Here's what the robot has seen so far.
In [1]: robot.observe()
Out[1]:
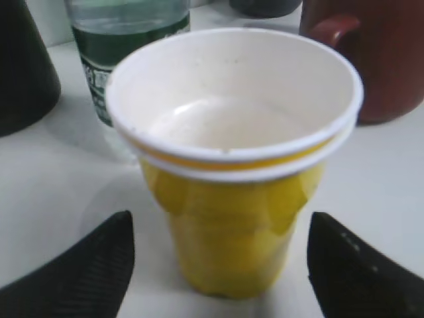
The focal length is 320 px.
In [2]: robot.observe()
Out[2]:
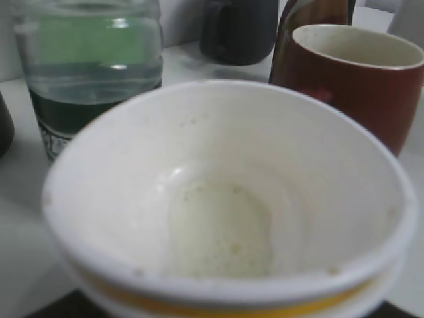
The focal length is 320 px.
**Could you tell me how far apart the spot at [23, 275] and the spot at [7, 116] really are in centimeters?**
12.2 centimeters

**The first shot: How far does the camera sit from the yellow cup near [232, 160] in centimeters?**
7.3 centimeters

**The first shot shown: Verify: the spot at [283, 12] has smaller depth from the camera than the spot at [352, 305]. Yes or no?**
no

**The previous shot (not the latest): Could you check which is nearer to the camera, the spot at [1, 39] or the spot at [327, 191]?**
the spot at [327, 191]

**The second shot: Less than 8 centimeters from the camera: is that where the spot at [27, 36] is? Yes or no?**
no

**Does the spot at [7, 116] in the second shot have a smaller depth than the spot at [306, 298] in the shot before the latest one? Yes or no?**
no

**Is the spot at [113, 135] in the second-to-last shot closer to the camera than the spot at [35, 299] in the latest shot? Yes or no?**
no

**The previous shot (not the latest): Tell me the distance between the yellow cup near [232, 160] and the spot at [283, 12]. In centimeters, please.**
34.0 centimeters

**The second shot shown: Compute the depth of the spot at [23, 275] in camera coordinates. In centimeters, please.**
14.9 centimeters

